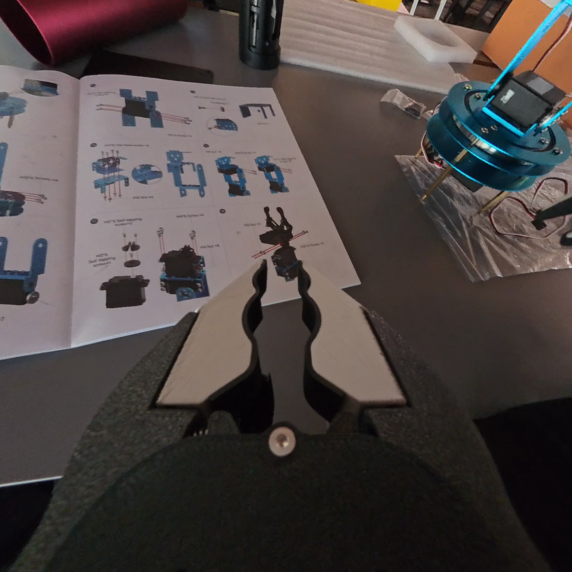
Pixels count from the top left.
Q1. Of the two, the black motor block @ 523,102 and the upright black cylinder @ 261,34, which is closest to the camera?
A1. the black motor block

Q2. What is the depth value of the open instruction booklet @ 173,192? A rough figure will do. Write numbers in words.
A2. twenty-one centimetres

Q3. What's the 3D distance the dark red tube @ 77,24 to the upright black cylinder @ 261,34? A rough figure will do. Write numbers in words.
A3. nineteen centimetres

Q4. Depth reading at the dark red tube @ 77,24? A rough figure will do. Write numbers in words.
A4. twenty-four centimetres

